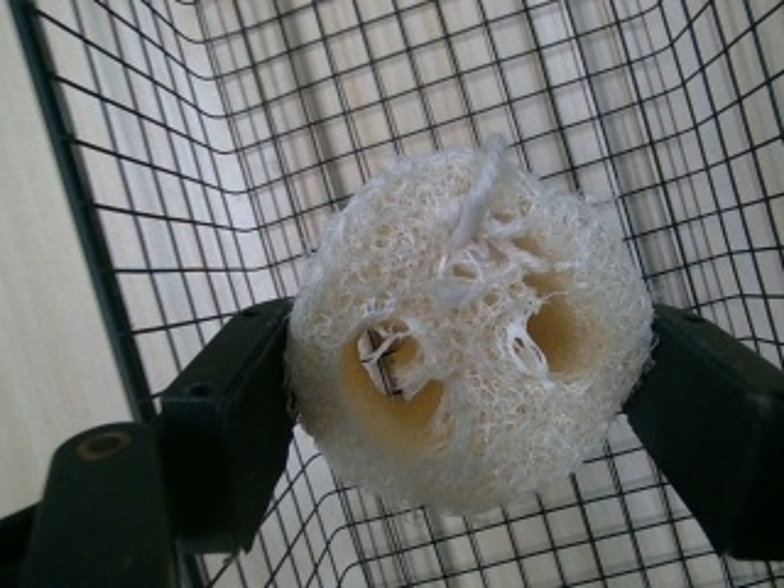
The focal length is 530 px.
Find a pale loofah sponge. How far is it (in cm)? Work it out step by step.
Location: (466, 351)
Endpoints: (365, 484), (557, 196)
Apparent size = sqrt((557 - 365)**2 + (484 - 196)**2) = 346 px
Real size ~ 4.9 cm
Depth = focal length * real size / apparent size = 530 * 4.9 / 346 = 7.5 cm
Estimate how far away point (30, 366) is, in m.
0.191
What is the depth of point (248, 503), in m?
0.072
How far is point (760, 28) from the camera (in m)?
0.163
